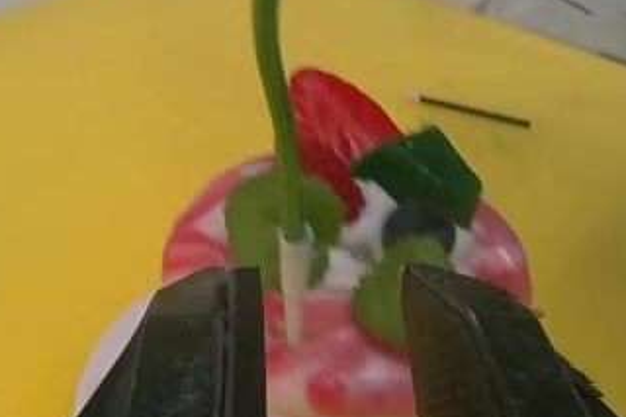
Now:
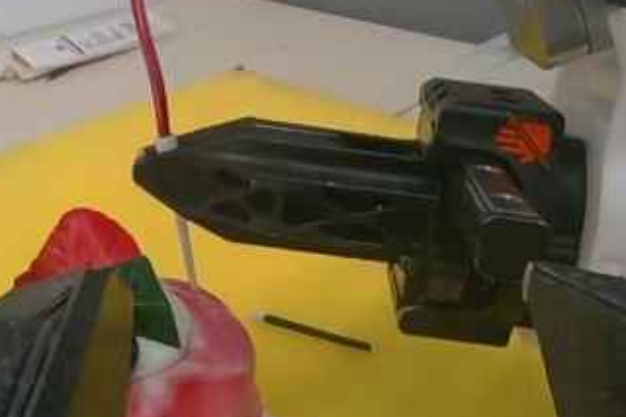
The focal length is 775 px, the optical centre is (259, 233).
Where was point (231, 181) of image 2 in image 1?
moved
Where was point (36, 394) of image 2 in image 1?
on the gripper
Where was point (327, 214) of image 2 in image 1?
moved
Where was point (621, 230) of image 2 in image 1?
out of view
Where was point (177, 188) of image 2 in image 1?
moved
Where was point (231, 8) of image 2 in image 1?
out of view
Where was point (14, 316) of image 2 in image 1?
on the gripper
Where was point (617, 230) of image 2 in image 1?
out of view
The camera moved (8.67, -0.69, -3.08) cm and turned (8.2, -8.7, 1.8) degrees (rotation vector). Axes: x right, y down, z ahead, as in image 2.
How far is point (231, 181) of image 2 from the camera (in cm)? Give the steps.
In image 1: it moved, so can't triangulate
Depth ≈ 18.6 cm
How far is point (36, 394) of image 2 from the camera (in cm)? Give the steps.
In image 1: it moves with the camera, so can't triangulate
Depth ≈ 6.5 cm
